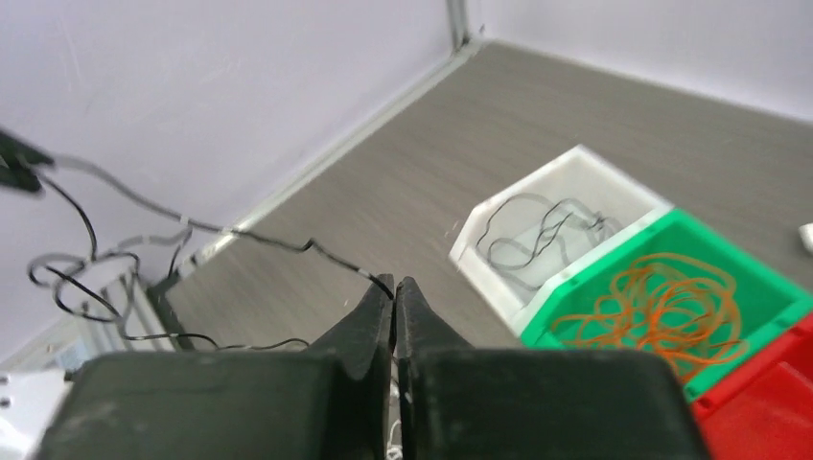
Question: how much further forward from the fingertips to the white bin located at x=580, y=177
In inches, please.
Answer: 10.1 in.

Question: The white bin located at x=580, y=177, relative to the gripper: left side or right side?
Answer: Right.

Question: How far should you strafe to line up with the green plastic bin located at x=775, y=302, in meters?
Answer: Right: 0.294 m.

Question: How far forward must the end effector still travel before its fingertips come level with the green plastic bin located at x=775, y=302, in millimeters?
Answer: 81 mm.

